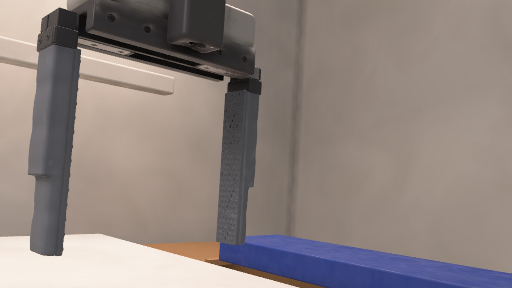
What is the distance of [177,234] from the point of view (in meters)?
2.162

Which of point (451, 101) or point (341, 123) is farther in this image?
point (341, 123)

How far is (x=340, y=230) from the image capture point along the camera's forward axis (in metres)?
2.439

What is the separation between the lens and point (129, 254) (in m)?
1.193

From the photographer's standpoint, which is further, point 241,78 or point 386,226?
point 386,226

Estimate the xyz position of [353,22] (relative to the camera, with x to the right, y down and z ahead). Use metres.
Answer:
(0.532, -0.663, 2.517)

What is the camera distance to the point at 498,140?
191.7 centimetres

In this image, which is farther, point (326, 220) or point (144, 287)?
point (326, 220)

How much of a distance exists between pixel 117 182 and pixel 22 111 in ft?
1.541

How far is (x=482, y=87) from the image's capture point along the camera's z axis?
198.6 centimetres

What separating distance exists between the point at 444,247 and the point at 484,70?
78.9 centimetres

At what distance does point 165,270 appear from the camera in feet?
3.326

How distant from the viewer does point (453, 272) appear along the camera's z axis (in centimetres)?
85.4

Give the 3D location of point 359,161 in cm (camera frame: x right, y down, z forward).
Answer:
(53.8, 9.1, 239.8)

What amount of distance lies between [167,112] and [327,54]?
1.019 m

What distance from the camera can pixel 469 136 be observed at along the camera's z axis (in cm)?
200.5

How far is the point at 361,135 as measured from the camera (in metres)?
2.405

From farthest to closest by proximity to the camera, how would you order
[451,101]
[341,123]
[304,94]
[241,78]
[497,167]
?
[304,94] > [341,123] > [451,101] > [497,167] > [241,78]

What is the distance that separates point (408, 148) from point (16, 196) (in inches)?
66.74

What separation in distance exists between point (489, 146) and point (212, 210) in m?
1.295

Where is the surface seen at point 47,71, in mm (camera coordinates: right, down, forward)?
(-119, -41, 263)

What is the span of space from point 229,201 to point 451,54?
79.40 inches

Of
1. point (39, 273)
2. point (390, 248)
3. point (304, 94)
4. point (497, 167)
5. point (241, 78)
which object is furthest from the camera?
point (304, 94)
